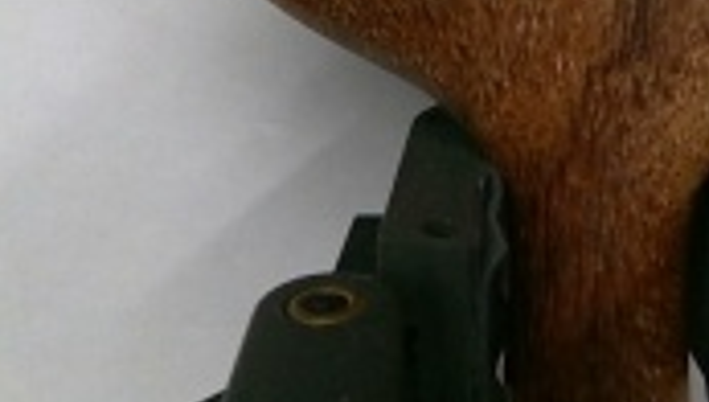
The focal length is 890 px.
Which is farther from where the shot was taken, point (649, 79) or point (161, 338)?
point (161, 338)

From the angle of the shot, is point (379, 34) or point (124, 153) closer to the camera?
point (379, 34)

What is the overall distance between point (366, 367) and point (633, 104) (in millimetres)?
30

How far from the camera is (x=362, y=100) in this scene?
0.113m

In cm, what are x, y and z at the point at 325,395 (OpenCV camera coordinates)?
(-0.2, 1.4, 6.4)

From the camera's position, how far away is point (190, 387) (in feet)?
0.390

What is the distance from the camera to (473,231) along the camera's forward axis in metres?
0.074

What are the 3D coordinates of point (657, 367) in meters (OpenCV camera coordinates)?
(0.028, 0.015, 0.079)

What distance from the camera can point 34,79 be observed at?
121 millimetres

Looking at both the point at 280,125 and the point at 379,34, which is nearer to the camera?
the point at 379,34

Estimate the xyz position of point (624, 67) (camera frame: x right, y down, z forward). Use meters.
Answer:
(0.022, -0.011, 0.070)

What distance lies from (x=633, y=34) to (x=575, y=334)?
0.092 feet

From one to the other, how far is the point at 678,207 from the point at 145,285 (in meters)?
0.070

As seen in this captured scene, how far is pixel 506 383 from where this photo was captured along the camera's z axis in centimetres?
8.4

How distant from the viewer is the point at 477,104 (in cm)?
7.4

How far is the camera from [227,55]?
4.57 inches

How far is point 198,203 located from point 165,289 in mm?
12

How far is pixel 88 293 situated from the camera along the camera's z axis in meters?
0.121

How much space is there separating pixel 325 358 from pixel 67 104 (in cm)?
6.6

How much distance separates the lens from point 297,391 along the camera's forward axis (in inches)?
2.55

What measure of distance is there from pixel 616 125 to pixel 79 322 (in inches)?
3.03
